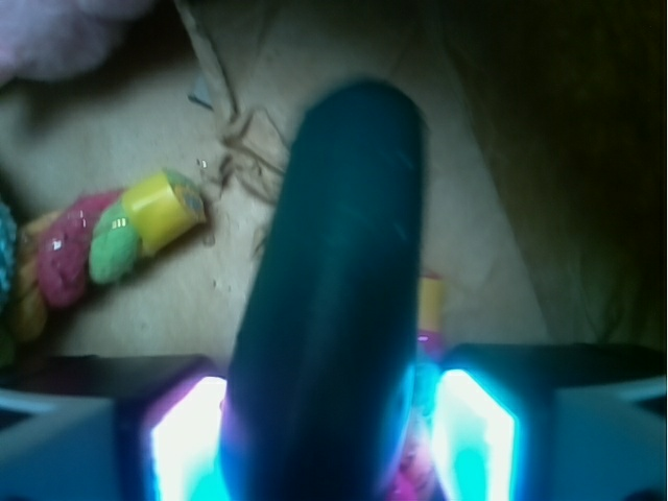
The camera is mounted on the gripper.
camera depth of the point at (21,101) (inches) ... 3.2
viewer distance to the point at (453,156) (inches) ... 3.2
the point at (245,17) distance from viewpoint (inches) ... 3.3
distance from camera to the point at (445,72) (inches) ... 3.3
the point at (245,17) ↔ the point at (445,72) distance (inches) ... 2.1
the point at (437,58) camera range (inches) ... 3.4
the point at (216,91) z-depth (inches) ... 3.2
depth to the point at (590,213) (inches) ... 3.2
